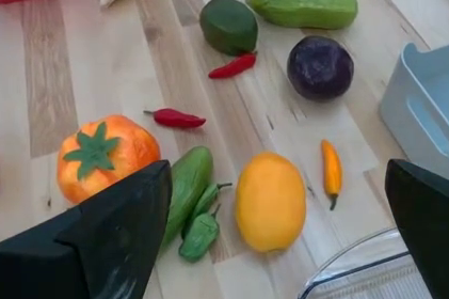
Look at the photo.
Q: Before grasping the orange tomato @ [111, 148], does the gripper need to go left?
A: yes
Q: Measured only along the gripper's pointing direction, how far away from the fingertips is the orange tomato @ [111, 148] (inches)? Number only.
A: 5.6
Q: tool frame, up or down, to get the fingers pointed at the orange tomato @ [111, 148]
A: down
